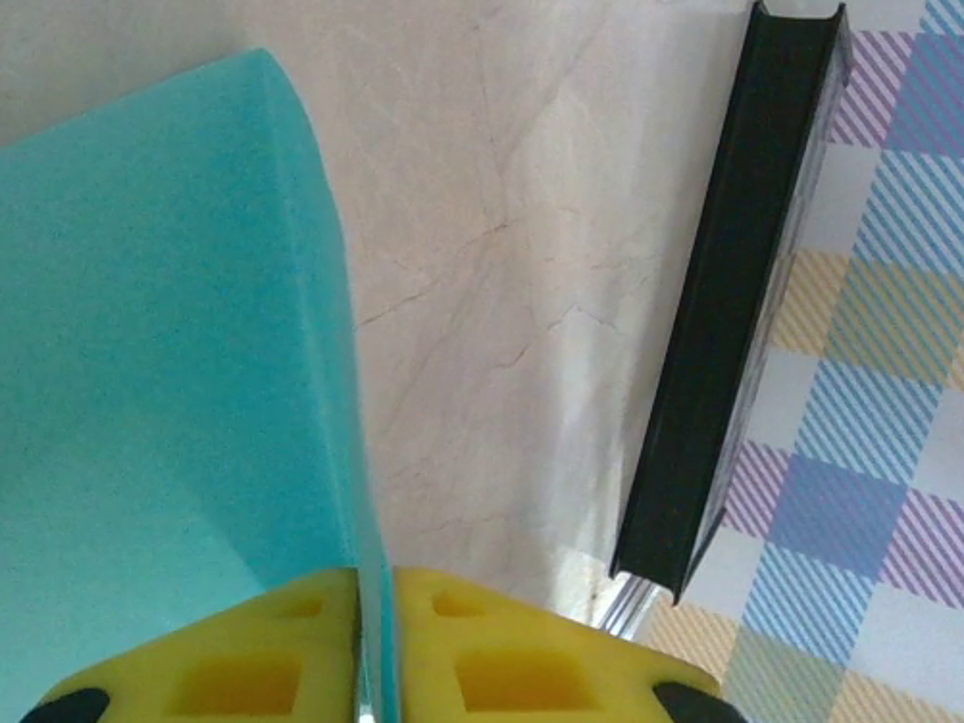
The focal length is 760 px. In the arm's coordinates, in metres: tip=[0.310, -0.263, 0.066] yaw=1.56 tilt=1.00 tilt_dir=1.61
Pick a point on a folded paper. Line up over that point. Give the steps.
Folded paper: at (56, 398)
Where the gripper would land: (154, 502)
Offset right in the image ≈ -0.010 m
Offset up in the image ≈ 0.022 m
Image right, in the arm's axes = (cos(yaw), sin(yaw)) = (cos(1.56), sin(1.56)) = (0.011, 1.000)
Image up, in the arm's axes = (-sin(yaw), cos(yaw)) = (-1.000, 0.011)
Move = offset right × image right + offset up × image up = -0.010 × (0.011, 1.000) + 0.022 × (-1.000, 0.011) = (-0.022, -0.010) m
New position = tip + move = (0.310, -0.263) + (-0.022, -0.010) = (0.288, -0.273) m
Distance to move = √((-0.022)² + (-0.010)²) = 0.024 m
Lined up before the move (within 0.02 m)? 0.024 ≥ 0.02, so no
